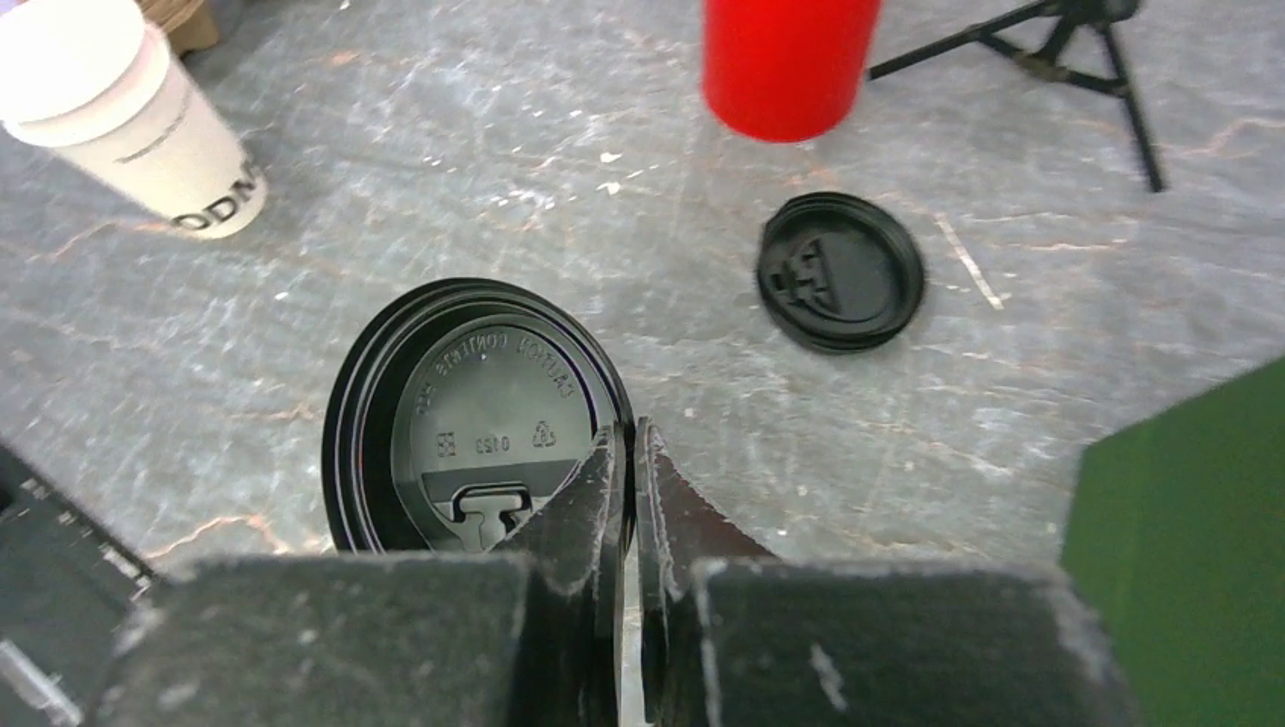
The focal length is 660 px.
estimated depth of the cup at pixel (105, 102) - 0.322 m
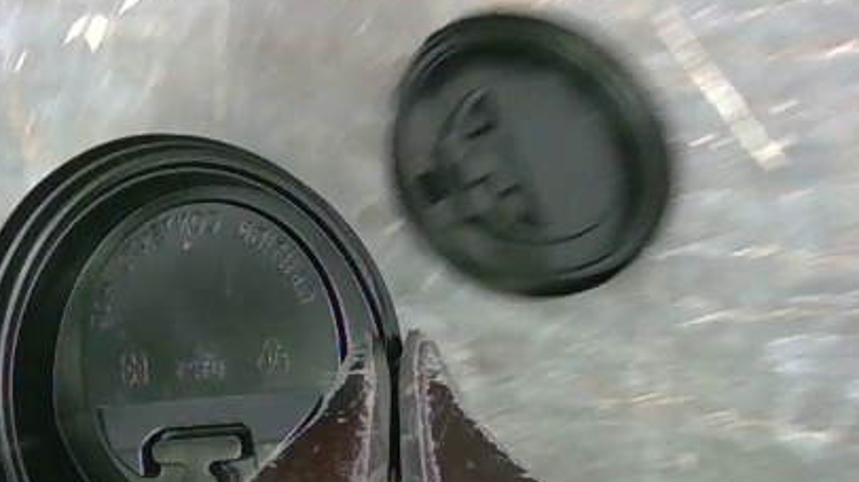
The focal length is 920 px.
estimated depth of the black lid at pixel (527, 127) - 0.296 m
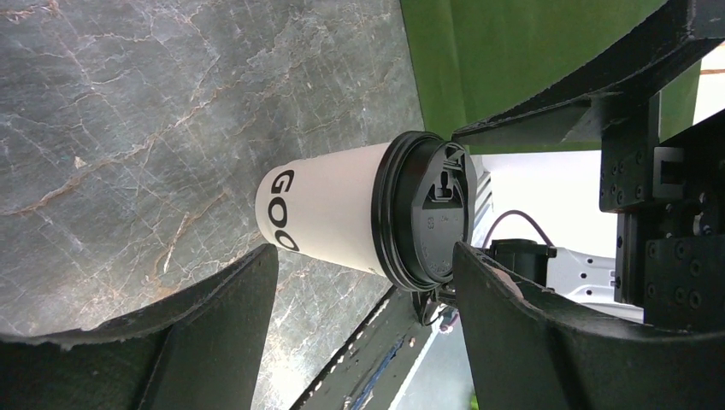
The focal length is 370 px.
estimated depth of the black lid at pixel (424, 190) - 0.182 m
